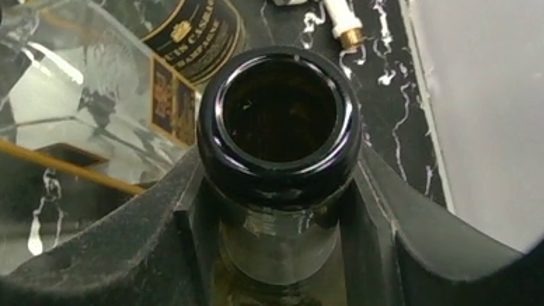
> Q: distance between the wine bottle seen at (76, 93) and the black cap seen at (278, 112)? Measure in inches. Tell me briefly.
The distance is about 6.9 inches.
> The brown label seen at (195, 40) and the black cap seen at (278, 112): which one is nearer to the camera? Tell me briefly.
That would be the black cap.
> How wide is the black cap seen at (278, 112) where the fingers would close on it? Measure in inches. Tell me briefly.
roughly 1.2 inches
